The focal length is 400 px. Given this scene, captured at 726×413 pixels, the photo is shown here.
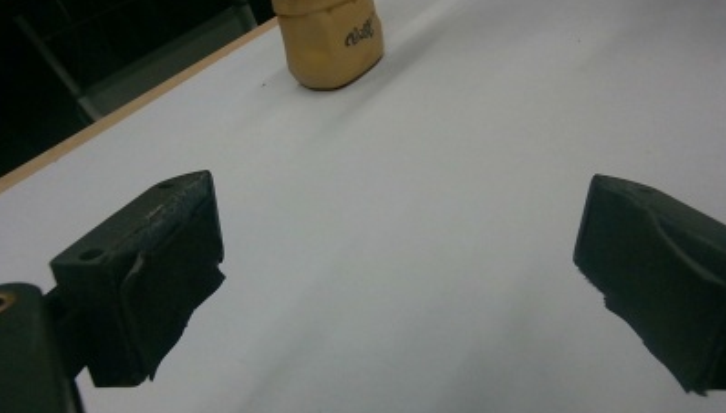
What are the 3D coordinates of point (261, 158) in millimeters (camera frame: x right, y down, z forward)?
(-70, -33, 276)

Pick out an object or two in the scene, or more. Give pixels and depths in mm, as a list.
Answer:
- pot (331, 37): 293 mm

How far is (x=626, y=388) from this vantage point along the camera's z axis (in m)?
0.123

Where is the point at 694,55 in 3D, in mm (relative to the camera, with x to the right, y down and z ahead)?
(202, -92, 236)

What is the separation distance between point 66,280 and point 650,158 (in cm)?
22.7

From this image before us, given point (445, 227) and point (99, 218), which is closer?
point (445, 227)

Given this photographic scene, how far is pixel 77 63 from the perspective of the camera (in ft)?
4.739

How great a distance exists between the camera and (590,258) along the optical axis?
0.089 meters

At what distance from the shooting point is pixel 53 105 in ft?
4.509

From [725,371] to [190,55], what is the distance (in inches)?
76.08

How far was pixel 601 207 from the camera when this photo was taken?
85 millimetres

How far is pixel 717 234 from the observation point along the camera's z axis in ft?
0.210

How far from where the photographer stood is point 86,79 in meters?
1.471

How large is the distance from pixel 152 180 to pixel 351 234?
0.179 metres

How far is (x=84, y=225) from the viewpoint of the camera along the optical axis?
0.273 meters

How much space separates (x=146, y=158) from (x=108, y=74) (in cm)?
154.1

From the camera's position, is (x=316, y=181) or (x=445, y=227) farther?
(x=316, y=181)

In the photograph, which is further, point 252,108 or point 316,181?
point 252,108
